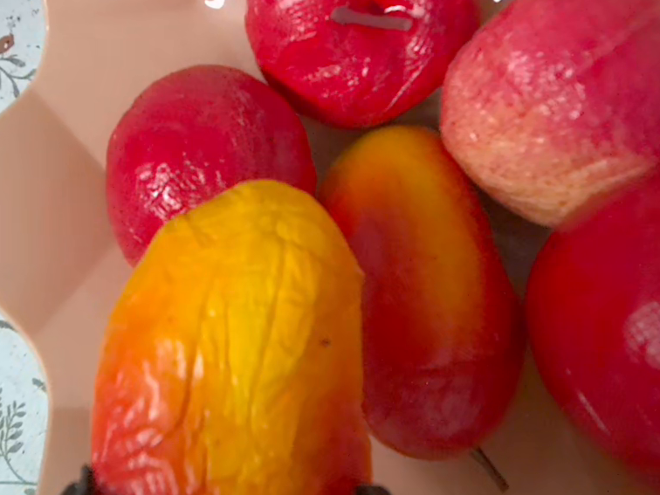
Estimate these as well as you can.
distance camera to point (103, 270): 171 millimetres
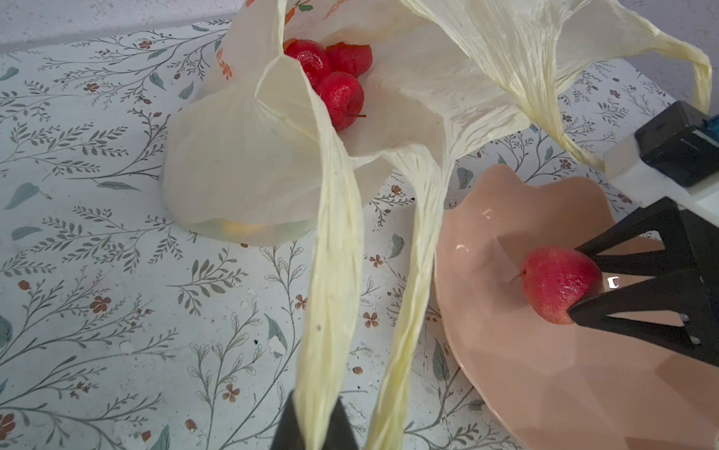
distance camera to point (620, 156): 236 millimetres
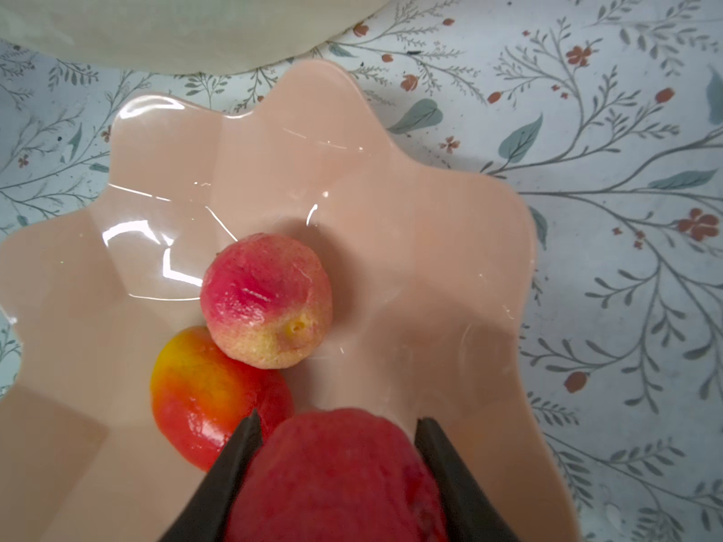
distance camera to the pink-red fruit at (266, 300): 123 millimetres
